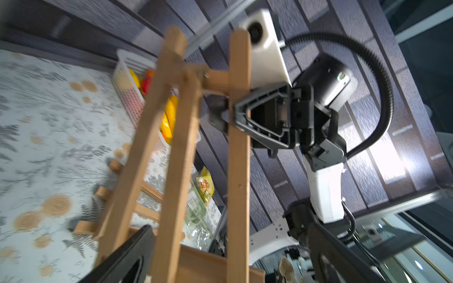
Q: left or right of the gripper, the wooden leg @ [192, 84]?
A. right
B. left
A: B.
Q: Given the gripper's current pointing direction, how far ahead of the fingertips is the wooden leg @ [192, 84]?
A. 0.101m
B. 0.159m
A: A.
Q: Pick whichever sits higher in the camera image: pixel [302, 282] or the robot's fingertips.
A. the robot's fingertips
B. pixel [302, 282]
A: A.
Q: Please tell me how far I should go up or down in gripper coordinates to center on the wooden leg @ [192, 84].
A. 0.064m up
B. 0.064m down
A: A.
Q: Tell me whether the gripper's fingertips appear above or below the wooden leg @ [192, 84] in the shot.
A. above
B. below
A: B.
